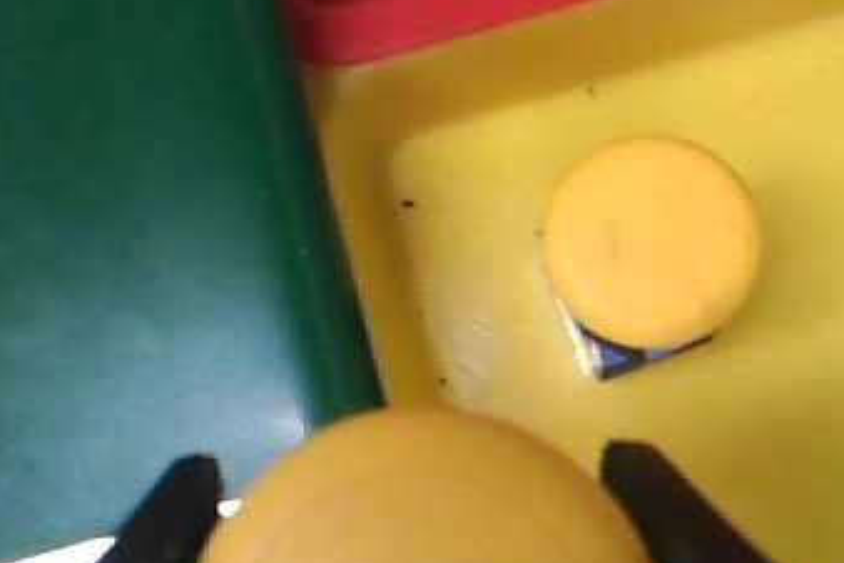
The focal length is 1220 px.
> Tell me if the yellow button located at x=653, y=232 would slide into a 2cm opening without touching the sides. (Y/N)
N
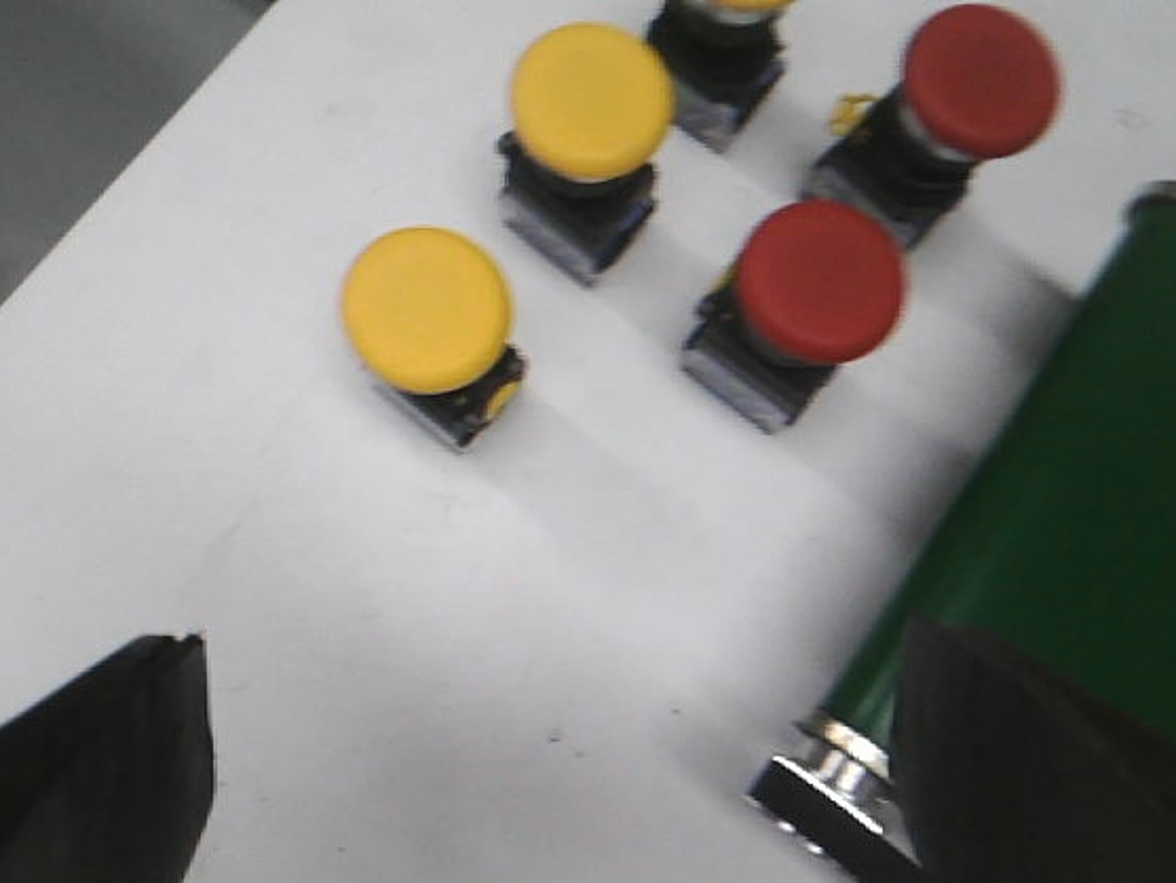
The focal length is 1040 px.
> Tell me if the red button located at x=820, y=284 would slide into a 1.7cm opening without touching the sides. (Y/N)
N
